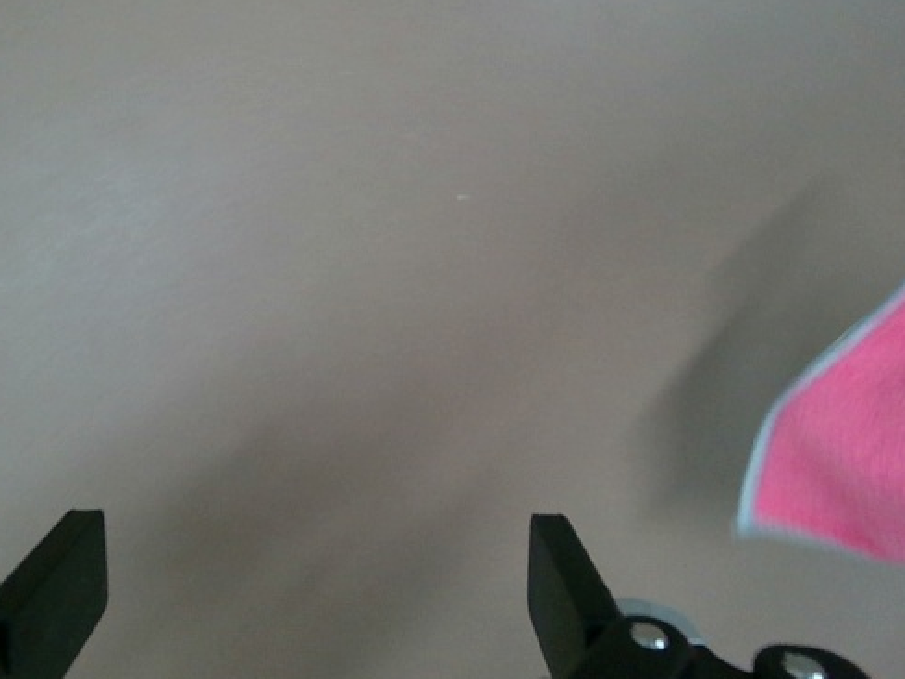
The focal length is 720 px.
(1) How far is the towel @ column 874, row 454 beyond where the jaws currently end, along the gripper axis, in cm?
Solution: Still 9.9 centimeters.
(2) how far is the towel @ column 874, row 454 off the gripper centerline, left or right, in cm?
Solution: Approximately 19.9 centimeters right.
